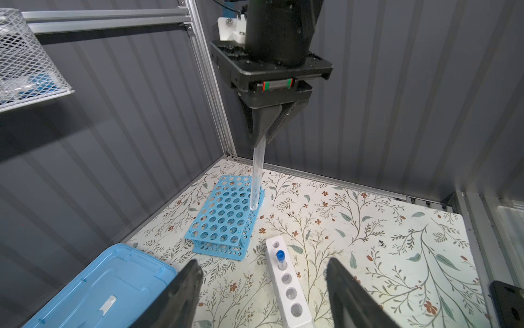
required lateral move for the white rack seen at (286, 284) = right
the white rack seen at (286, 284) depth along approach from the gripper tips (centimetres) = 13.1
